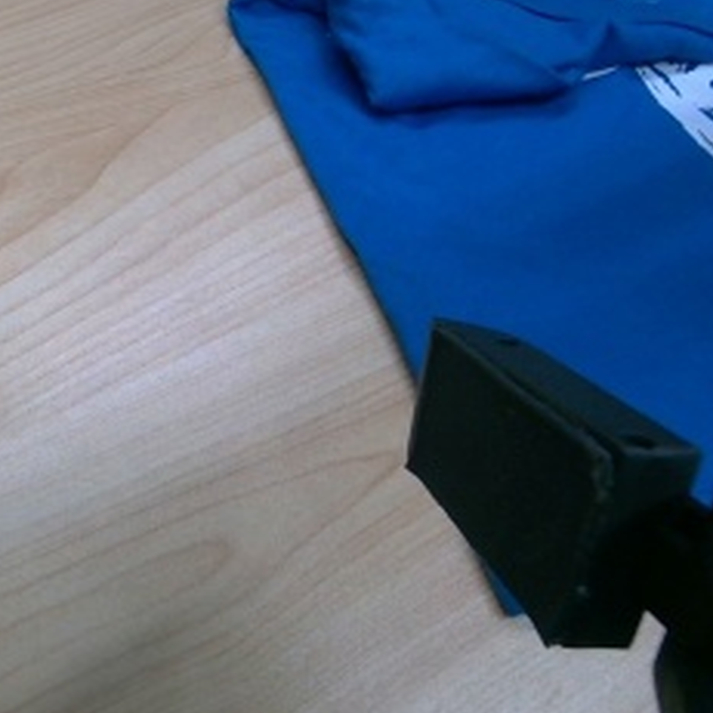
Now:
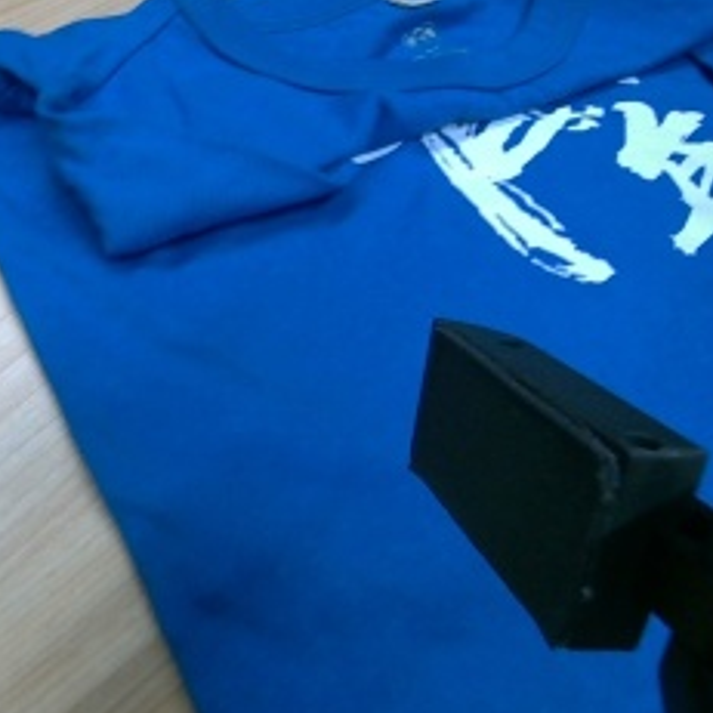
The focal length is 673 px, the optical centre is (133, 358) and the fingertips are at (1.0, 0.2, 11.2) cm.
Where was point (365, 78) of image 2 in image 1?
[596, 11]
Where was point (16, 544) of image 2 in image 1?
[288, 286]
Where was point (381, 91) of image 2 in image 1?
[611, 17]
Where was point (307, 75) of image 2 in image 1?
[544, 4]
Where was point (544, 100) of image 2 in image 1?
out of view
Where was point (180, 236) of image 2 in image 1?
[429, 104]
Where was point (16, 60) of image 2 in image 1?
out of view
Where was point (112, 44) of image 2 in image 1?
out of view
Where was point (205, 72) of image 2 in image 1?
out of view
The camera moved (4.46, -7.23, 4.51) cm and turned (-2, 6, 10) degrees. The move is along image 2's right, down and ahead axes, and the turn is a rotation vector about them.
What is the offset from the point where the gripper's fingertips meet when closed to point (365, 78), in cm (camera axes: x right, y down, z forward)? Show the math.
In image 1: (596, 11)
Lens distortion: small
Corrected for the turn = (596, 11) rotated by (2, -6, -10) degrees = (442, -65)
Disparity in y = -65 − 78 = -143 px
Pixels from centre = -65 − 358 = -423 px
Depth = (focal length × move down − pixels from centre × move ahead) / disparity = (673 × (-7.23) − (-423) × 4.51) / (-143) = (-4865.79 − (-1907.73)) / (-143) = -2958.06 / (-143) = 20.7 cm
Right of the camera = (x − centre x) × depth / focal length = (365 − 133) × 20.7 / 673 = 7.1 cm
Down from the camera = (y − centre y) × depth / focal length = (78 − 358) × 20.7 / 673 = -8.6 cm
Offset = (right, down, depth) − fingertips = (7.1, -8.6, 20.7) − (1.0, 0.2, 11.2) = (6.1, -8.8, 9.5) cm
If I closed now, would that point be between the fingertips? no
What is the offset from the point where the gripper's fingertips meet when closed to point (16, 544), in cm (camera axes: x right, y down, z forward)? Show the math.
In image 1: (288, 286)
Lens distortion: small
Corrected for the turn = (288, 286) rotated by (2, -6, -10) degrees = (200, 244)
Disparity in y = 244 − 544 = -300 px
Pixels from centre = 244 − 358 = -114 px
Depth = (focal length × move down − pixels from centre × move ahead) / disparity = (673 × (-7.23) − (-114) × 4.51) / (-300) = (-4865.79 − (-514.14)) / (-300) = -4351.65 / (-300) = 14.5 cm
Right of the camera = (x − centre x) × depth / focal length = (16 − 133) × 14.5 / 673 = -2.5 cm
Down from the camera = (y − centre y) × depth / focal length = (544 − 358) × 14.5 / 673 = 4.0 cm
Offset = (right, down, depth) − fingertips = (-2.5, 4.0, 14.5) − (1.0, 0.2, 11.2) = (-3.5, 3.8, 3.3) cm
If I closed now, would that point be between the fingertips? no
